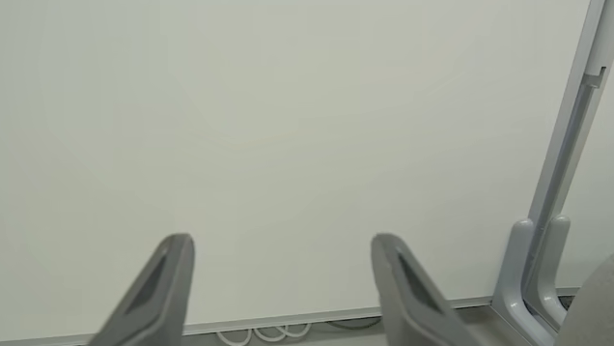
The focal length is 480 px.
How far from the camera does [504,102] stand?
0.73 meters

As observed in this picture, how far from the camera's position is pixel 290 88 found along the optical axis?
65.0cm

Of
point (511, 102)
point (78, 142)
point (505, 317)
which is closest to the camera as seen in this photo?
point (78, 142)

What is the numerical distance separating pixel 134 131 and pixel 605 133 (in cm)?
75.3

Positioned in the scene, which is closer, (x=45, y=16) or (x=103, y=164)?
(x=45, y=16)

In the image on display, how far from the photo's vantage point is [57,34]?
0.56 metres

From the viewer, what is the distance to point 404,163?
0.73 meters

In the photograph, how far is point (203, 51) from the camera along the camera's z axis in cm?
60.7

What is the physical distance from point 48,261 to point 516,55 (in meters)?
0.74

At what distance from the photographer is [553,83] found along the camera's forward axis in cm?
74.4

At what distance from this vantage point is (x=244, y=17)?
60.5cm

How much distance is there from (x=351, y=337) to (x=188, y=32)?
23.51 inches

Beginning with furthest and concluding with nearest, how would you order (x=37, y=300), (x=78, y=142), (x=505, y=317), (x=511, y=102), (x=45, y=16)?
(x=505, y=317)
(x=511, y=102)
(x=37, y=300)
(x=78, y=142)
(x=45, y=16)

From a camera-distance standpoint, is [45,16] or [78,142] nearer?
[45,16]

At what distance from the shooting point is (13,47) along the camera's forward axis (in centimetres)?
55.5

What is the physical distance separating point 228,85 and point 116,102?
0.470 ft

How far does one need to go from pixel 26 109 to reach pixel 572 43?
76.5 centimetres

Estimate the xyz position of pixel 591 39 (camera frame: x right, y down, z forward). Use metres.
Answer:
(0.427, -0.201, 0.735)

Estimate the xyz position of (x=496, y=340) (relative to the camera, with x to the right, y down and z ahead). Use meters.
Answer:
(0.353, 0.313, 0.867)

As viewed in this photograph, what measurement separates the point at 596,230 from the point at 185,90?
2.564ft

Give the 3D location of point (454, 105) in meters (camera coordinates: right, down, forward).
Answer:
(0.216, -0.099, 0.716)

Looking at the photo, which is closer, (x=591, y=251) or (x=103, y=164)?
(x=103, y=164)

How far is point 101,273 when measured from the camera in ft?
2.22
